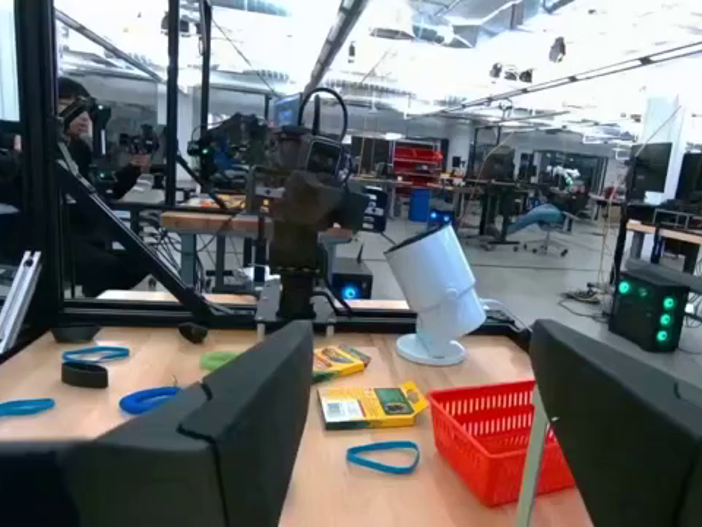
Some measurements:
(1) If the photo were rotated a quarter turn counterclockwise, would the slotted plastic basket at <481, 415> end up nearer the top or bottom?
Solution: top
(2) Does the right half of the photo contain more or less of the slotted plastic basket at <481, 415> than the left half?
Solution: more
